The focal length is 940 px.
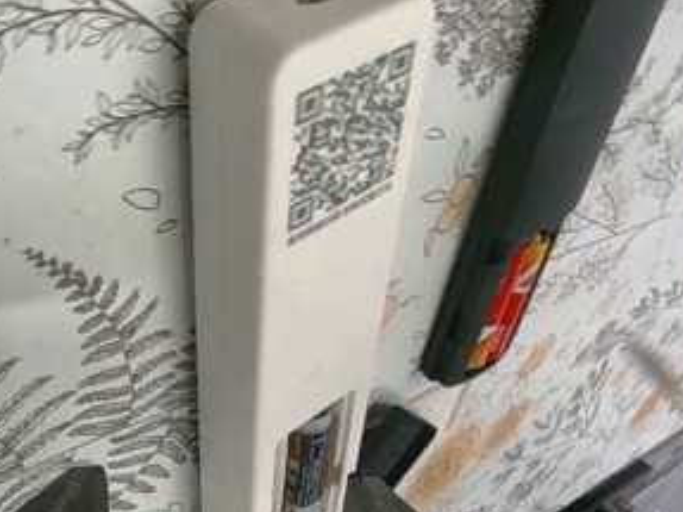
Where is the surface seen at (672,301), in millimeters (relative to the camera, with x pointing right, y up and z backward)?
(155, -23, -461)

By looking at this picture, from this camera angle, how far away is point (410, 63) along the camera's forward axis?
0.153 m

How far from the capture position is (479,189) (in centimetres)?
24.6

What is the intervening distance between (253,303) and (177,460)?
0.064 meters

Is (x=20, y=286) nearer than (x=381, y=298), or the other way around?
(x=20, y=286)

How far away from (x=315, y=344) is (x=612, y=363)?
0.970ft

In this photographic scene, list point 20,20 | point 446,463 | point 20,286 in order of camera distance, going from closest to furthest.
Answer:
point 20,20 → point 20,286 → point 446,463

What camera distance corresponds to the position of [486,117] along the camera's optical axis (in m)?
0.227

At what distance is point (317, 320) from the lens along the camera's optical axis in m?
0.175

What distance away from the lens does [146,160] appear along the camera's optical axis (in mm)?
151

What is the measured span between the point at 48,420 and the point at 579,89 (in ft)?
0.464

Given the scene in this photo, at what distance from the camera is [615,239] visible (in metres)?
0.345

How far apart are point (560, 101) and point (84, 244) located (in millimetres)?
122

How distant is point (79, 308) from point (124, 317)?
0.012 meters

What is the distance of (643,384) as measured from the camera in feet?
1.721

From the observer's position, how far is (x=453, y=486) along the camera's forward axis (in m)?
0.370

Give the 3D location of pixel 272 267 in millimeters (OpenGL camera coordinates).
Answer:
(-12, -2, -155)

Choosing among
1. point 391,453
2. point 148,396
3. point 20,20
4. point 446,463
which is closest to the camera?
point 20,20

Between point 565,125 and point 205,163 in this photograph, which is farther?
point 565,125

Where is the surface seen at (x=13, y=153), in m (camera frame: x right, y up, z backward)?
(-0.046, 0.014, -0.130)

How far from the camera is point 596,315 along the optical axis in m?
0.383

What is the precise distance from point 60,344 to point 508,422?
25.5 centimetres

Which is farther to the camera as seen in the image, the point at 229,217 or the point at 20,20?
the point at 229,217
